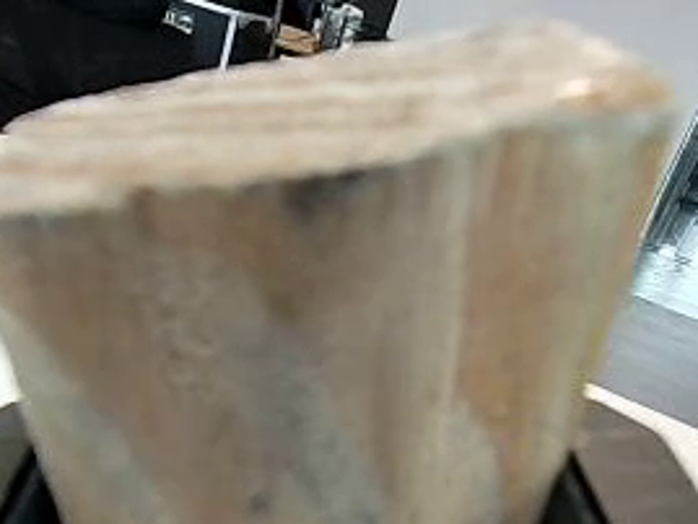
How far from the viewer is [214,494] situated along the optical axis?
60 millimetres

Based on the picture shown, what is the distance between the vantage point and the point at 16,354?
57 mm

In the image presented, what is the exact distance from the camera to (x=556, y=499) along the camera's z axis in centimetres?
6.8

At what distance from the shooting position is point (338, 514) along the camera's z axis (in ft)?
0.20

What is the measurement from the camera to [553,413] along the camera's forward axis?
2.54 inches

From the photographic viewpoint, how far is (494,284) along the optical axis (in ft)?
0.19

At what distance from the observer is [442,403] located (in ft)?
0.20

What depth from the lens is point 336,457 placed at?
0.196 feet
